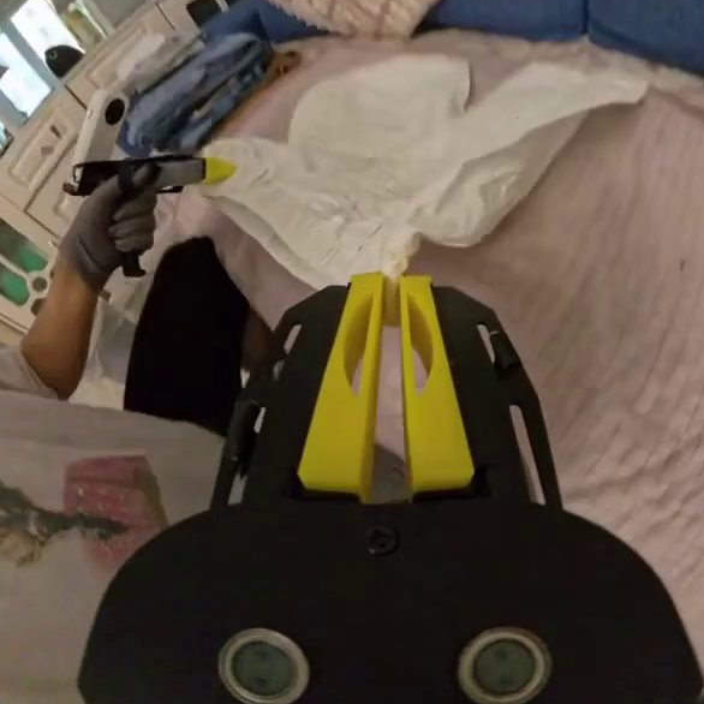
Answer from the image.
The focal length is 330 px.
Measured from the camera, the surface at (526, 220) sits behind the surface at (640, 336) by 79 millimetres.
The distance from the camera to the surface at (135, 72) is 770 millimetres.
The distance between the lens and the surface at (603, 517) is 220 millimetres.
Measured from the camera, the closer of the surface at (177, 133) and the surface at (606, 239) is the surface at (606, 239).
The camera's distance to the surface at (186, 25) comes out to 960 millimetres.
